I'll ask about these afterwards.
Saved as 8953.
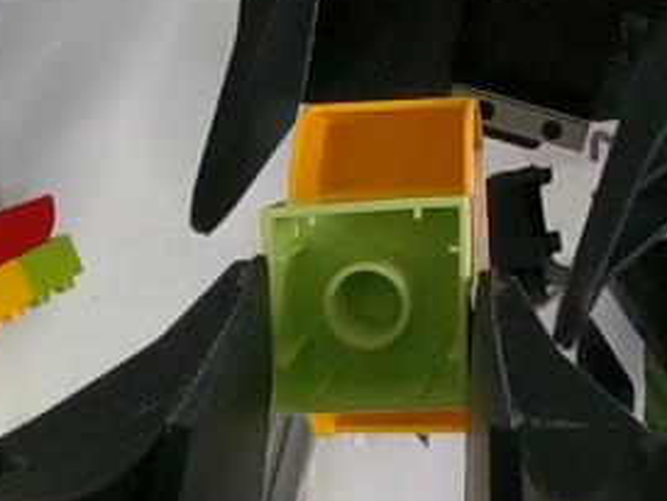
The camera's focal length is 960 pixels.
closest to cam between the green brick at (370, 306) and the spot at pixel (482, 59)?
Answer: the green brick at (370, 306)
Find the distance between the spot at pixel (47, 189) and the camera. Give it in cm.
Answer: approximately 47.4 cm
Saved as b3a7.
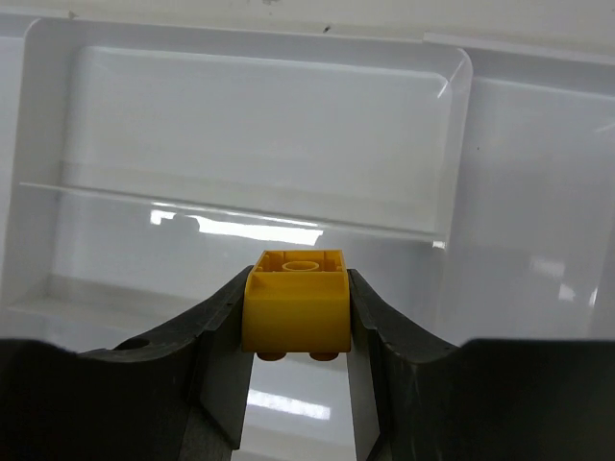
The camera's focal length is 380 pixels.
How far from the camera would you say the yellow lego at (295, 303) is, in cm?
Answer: approximately 10.7 cm
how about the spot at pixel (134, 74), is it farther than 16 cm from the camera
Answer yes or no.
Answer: yes
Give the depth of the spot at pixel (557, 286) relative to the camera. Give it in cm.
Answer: approximately 22.4 cm
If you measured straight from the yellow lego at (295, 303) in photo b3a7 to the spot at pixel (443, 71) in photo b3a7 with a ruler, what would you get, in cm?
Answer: approximately 18.2 cm
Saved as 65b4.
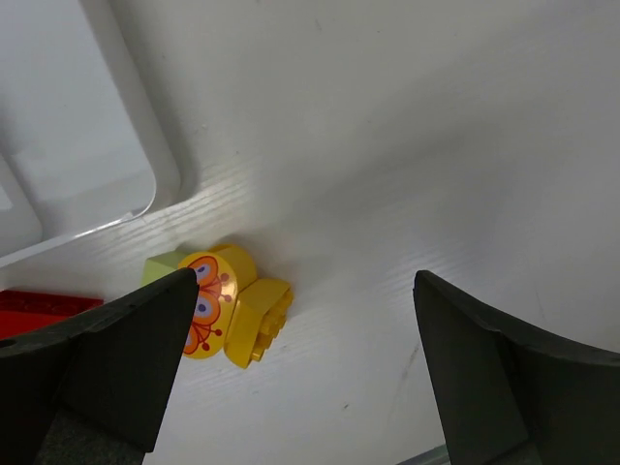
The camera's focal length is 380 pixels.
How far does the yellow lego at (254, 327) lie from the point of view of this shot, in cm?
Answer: approximately 19.1 cm
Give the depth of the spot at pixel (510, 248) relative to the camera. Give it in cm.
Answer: approximately 25.1 cm
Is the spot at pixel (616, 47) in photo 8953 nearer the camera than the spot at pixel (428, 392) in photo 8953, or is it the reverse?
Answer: the spot at pixel (428, 392) in photo 8953
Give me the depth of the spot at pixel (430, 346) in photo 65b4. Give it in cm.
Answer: approximately 12.8 cm
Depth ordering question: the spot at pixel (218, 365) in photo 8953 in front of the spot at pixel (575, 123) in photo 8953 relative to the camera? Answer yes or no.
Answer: yes
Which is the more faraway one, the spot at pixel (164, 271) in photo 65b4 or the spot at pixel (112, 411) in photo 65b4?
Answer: the spot at pixel (164, 271) in photo 65b4
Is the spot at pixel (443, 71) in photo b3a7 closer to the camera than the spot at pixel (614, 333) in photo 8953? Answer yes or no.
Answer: yes
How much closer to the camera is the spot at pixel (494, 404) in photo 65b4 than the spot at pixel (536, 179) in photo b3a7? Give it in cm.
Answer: 14.2 cm
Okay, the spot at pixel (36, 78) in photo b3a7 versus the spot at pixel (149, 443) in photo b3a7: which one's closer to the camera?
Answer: the spot at pixel (149, 443) in photo b3a7
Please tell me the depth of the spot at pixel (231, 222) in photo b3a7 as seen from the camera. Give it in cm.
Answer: approximately 24.7 cm
